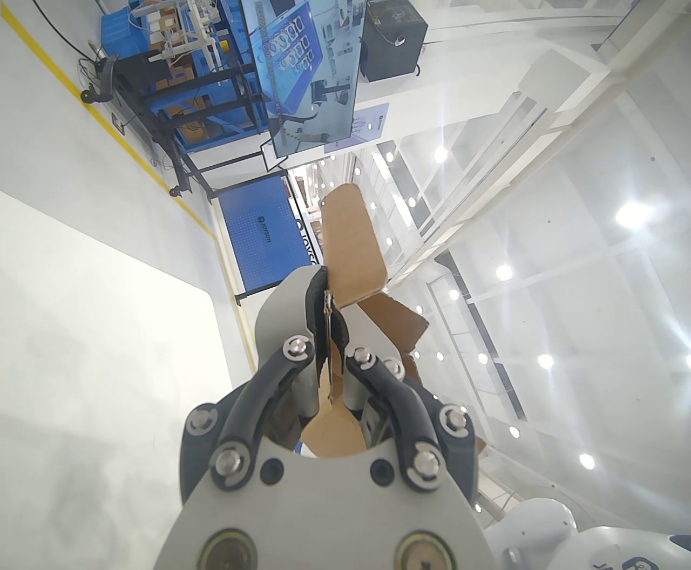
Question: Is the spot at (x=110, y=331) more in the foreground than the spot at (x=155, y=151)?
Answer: yes

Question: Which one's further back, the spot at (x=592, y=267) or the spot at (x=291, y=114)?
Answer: the spot at (x=592, y=267)

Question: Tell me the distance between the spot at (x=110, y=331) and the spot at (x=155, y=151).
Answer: approx. 8.1ft

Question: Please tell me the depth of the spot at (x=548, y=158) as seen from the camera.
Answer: approx. 11.7ft

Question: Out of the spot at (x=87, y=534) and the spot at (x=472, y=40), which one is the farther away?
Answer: the spot at (x=472, y=40)

